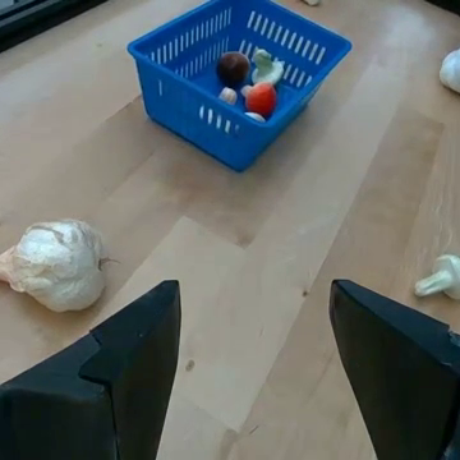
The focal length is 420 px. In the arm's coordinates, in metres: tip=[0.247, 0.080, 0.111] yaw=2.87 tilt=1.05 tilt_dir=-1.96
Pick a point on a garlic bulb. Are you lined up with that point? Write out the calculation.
Garlic bulb: pixel (49, 267)
Spot straight below the gripper: (188, 425)
Gap right in the image ≈ -0.072 m
Gap up in the image ≈ 0.051 m
Image right, in the arm's axes = (cos(yaw), sin(yaw)) = (cos(2.87), sin(2.87)) = (-0.963, 0.268)
Image up, in the arm's axes = (-sin(yaw), cos(yaw)) = (-0.268, -0.963)
Move = gap right × image right + gap up × image up = -0.072 × (-0.963, 0.268) + 0.051 × (-0.268, -0.963) = (0.056, -0.068) m
New position = tip + move = (0.247, 0.080) + (0.056, -0.068) = (0.303, 0.012) m
Length of the move = √(0.056² + (-0.068)²) = 0.088 m
Lined up (within 0.02 m)? 0.088 ≥ 0.02, so no
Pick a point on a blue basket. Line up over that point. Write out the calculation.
Blue basket: pixel (242, 26)
Spot straight below the gripper: (188, 425)
Gap right in the image ≈ 0.024 m
Gap up in the image ≈ 0.321 m
Image right, in the arm's axes = (cos(yaw), sin(yaw)) = (cos(2.87), sin(2.87)) = (-0.963, 0.268)
Image up, in the arm's axes = (-sin(yaw), cos(yaw)) = (-0.268, -0.963)
Move = gap right × image right + gap up × image up = 0.024 × (-0.963, 0.268) + 0.321 × (-0.268, -0.963) = (-0.109, -0.303) m
New position = tip + move = (0.247, 0.080) + (-0.109, -0.303) = (0.138, -0.223) m
Length of the move = √((-0.109)² + (-0.303)²) = 0.322 m
Lined up already (within 0.02 m)? 0.322 ≥ 0.02, so no
